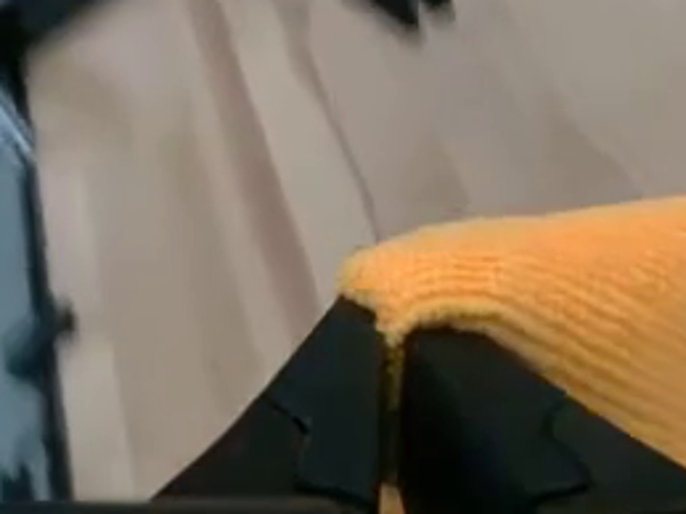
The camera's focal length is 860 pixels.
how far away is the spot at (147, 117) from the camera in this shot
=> about 0.589 m
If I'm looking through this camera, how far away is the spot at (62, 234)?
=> about 0.590 m
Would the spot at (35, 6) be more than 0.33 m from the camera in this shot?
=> yes
